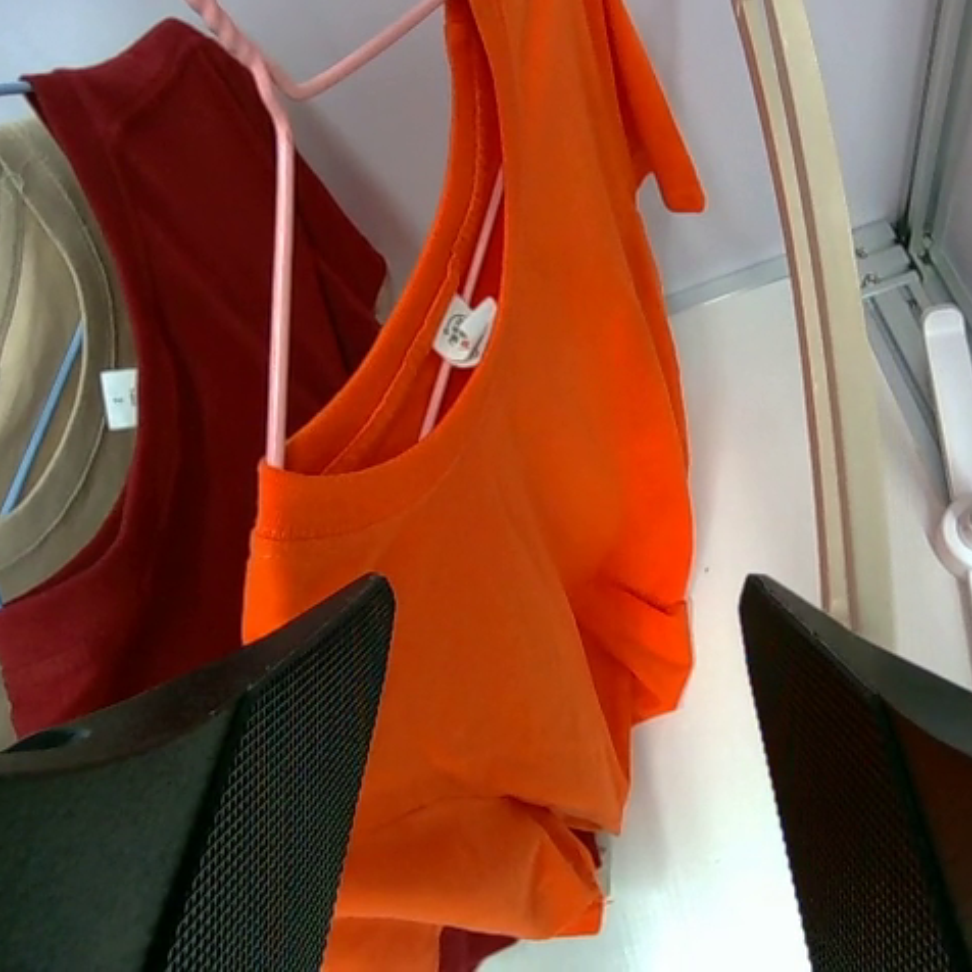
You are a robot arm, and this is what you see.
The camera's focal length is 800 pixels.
1. Suppose two copies of the beige garment near (31,276) slid sideways at the same speed in opposite directions. Which way, left or right, is the one that exits the photo first going?
(a) left
(b) right
a
2. To hold on to the part of the beige garment near (31,276) with a single half-width crop, which side should I cut away, right or left?
(a) right
(b) left
a
